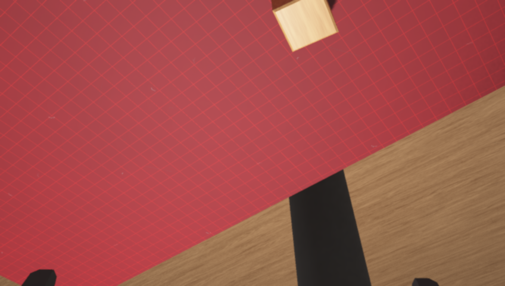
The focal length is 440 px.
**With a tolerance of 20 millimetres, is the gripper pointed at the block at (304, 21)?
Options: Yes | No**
No

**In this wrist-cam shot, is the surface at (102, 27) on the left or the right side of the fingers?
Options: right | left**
left

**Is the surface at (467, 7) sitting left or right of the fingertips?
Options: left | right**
right

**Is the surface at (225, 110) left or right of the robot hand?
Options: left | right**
left

